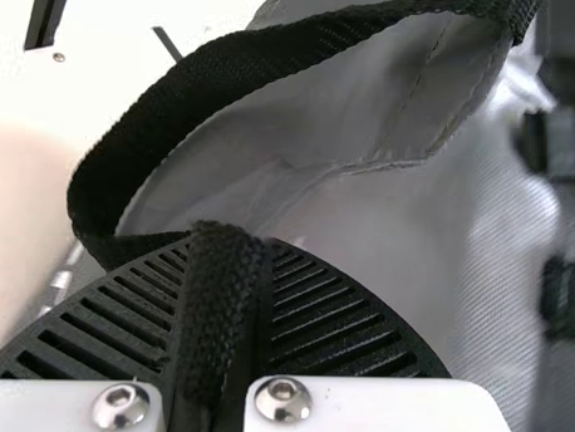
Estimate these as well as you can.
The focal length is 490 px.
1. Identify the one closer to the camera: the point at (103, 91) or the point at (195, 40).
the point at (103, 91)
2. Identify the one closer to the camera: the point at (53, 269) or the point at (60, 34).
the point at (53, 269)
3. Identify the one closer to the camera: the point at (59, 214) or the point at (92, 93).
the point at (59, 214)
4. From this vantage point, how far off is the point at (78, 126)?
approx. 57.1 centimetres
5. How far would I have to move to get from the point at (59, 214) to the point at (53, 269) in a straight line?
approx. 6.3 centimetres
